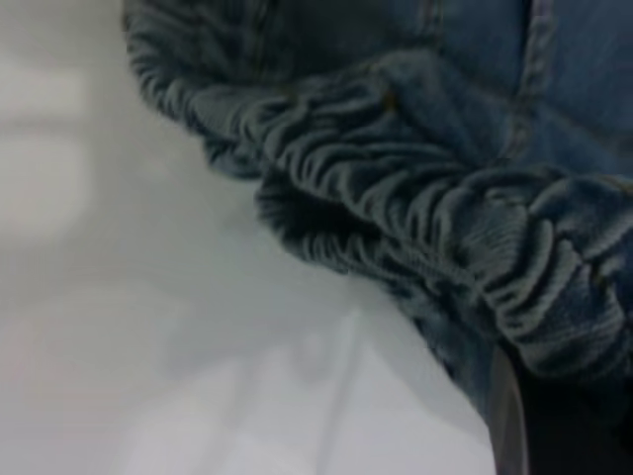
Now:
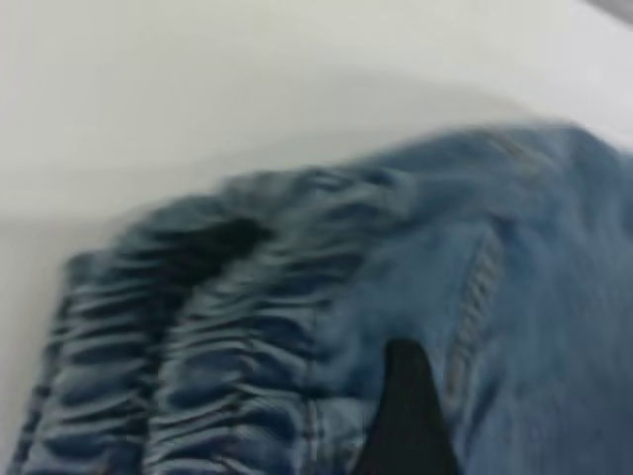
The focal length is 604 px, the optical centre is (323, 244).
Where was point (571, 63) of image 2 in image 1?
out of view
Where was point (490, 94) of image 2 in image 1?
out of view
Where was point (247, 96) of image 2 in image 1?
out of view
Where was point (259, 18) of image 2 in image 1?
out of view
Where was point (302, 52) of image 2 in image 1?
out of view
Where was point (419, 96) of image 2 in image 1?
out of view
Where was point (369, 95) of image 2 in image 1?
out of view
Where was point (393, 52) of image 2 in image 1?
out of view
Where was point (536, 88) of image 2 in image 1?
out of view
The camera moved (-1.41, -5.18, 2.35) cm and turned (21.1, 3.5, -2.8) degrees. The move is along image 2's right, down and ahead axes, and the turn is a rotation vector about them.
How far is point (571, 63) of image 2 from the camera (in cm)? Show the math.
Same point in image 1: out of view, so can't triangulate
Depth by eye: about 41.4 cm
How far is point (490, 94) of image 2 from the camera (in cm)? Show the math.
Same point in image 1: out of view, so can't triangulate
Depth by eye: about 37.7 cm
